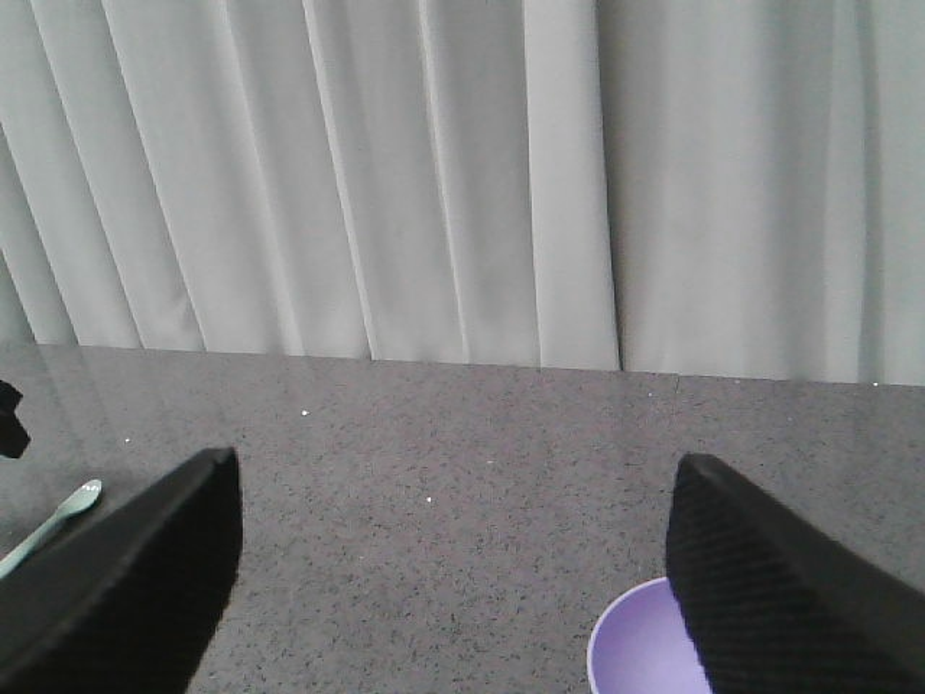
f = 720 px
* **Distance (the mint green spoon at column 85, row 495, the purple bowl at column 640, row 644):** 549 mm
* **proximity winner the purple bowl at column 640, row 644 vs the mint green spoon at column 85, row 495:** The purple bowl
